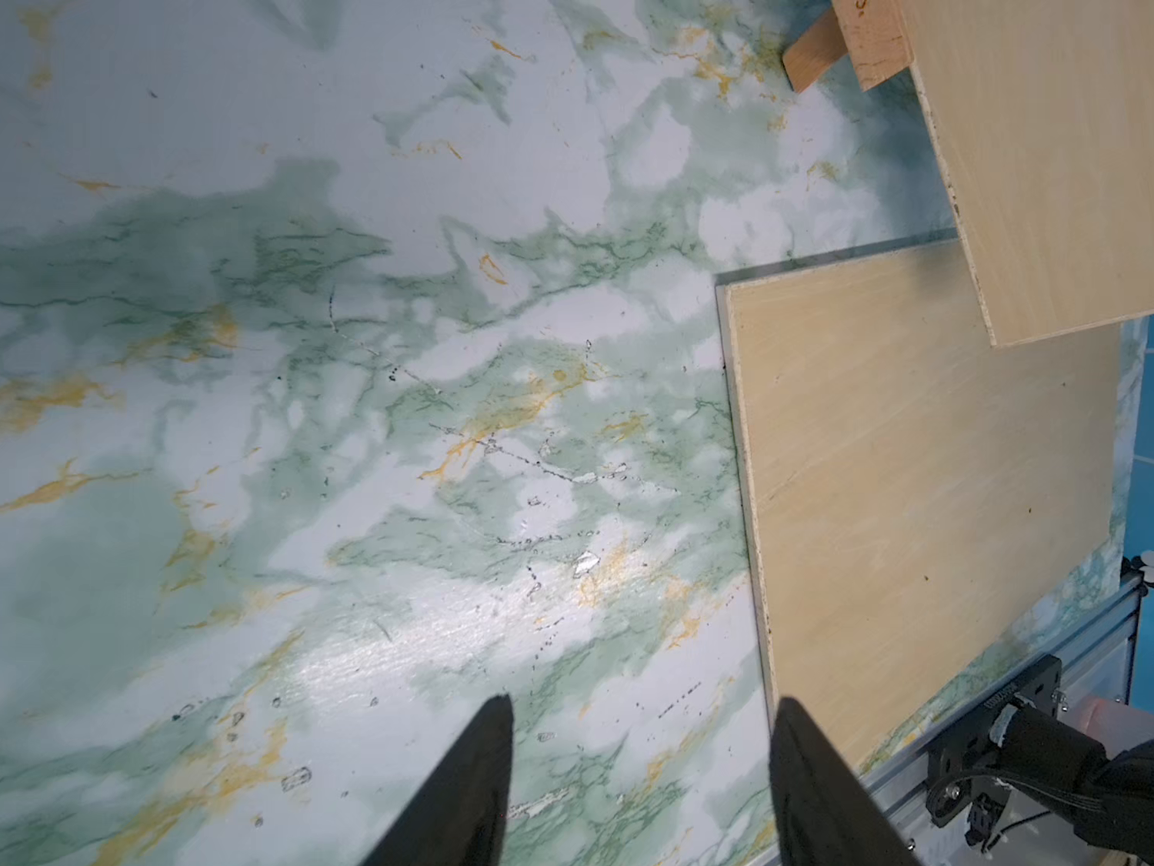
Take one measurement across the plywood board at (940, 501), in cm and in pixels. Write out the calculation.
Physical size ≈ 29.8 cm
Endpoints: (911, 249), (960, 668)
Size in pixels = √((960 - 911)² + (668 - 249)²) = 422 px
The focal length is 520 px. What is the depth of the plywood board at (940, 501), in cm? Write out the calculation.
Depth = focal length · physical size / size in pixels = 520 · 29.8 / 422 = 36.7 cm
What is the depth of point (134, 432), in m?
0.147
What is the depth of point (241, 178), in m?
0.152
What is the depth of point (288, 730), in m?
0.176
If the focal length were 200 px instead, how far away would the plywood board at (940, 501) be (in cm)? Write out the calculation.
Depth = focal length · physical size / size in pixels = 200 · 29.8 / 422 = 14.1 cm
